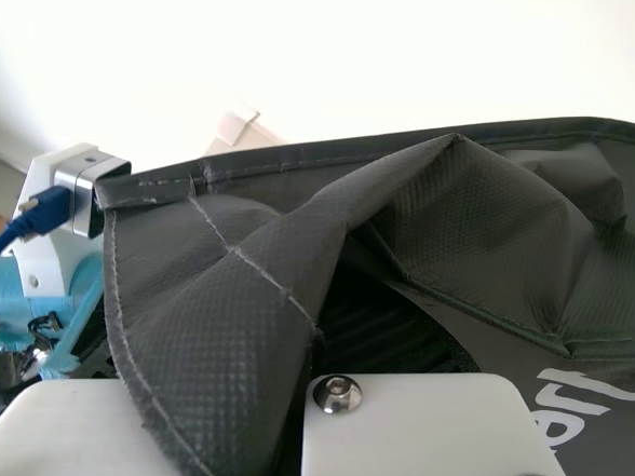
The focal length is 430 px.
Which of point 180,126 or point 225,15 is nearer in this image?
point 225,15

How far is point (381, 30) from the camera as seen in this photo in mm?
581

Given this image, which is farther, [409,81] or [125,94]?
[125,94]

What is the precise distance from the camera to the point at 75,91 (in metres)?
0.936

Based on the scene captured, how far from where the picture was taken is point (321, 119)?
731mm

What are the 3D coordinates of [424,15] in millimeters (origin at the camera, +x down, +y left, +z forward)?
(-287, -139, 542)

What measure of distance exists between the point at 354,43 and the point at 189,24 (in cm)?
28.7

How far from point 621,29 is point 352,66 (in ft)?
1.102

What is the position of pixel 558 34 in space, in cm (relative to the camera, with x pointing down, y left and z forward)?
(-24.0, -28.4, 49.0)

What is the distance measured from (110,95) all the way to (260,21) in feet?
1.425

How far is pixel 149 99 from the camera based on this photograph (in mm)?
862

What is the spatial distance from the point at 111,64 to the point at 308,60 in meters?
0.430

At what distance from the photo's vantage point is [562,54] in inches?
19.81

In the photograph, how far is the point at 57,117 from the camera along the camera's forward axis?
1.036 meters

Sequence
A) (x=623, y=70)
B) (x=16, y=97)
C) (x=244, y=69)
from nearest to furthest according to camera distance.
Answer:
(x=623, y=70) → (x=244, y=69) → (x=16, y=97)

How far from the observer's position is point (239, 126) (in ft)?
2.692

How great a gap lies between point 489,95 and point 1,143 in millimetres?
1346

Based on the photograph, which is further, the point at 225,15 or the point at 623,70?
the point at 225,15

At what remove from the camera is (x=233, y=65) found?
2.370 feet

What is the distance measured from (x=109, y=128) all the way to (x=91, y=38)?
0.231 meters

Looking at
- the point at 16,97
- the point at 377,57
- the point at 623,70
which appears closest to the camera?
the point at 623,70

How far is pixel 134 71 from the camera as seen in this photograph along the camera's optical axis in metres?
0.820

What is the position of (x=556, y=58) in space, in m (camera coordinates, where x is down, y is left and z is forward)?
(-0.218, -0.292, 0.508)
